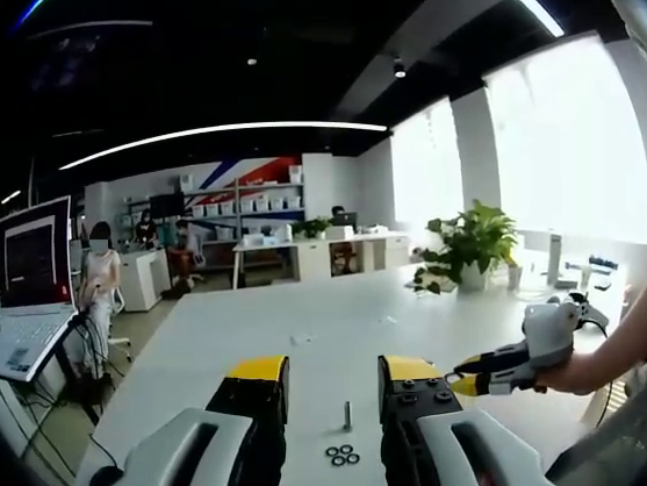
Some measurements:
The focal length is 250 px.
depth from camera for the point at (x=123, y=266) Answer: Roughly 257.0 centimeters.
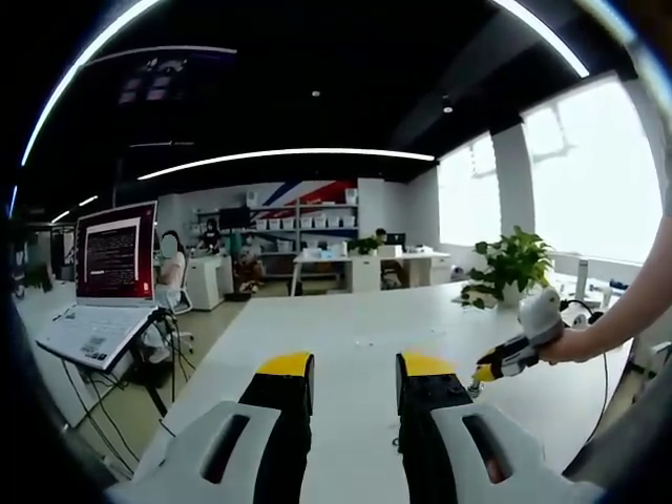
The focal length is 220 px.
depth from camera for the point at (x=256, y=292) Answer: Roughly 417.2 centimeters.
